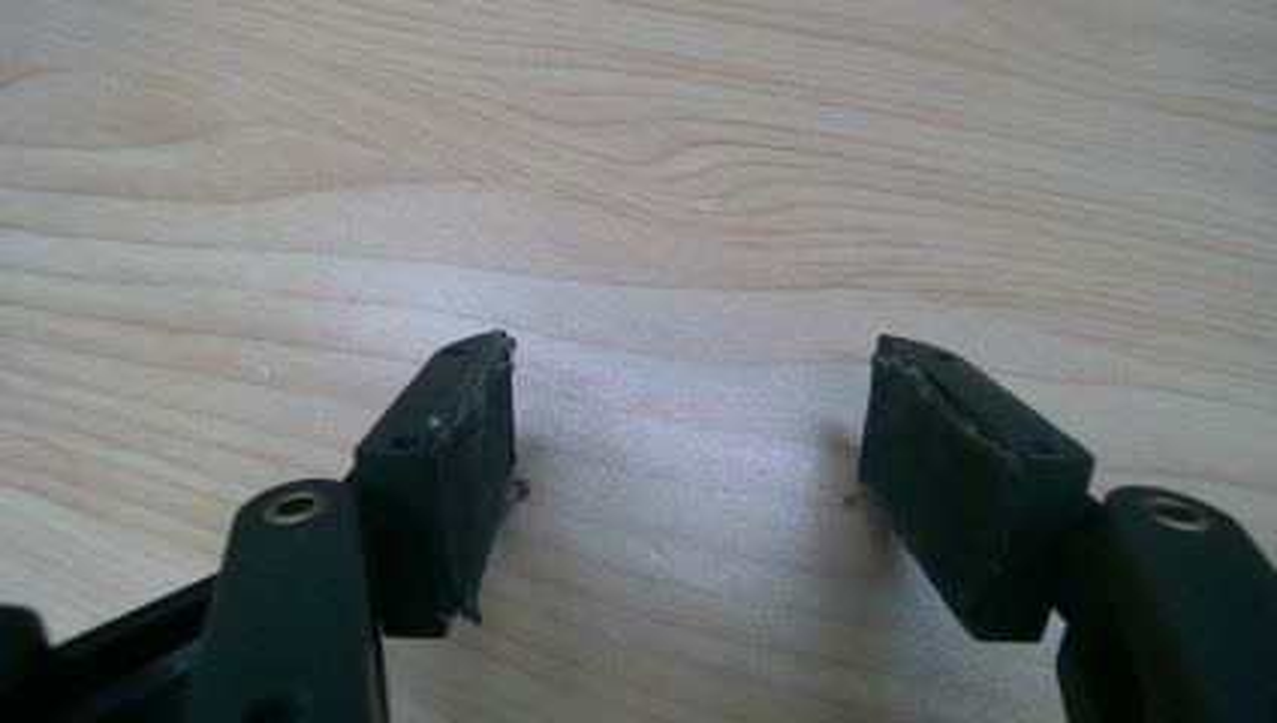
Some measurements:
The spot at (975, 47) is 0 mm above the table.
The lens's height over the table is 102 mm.
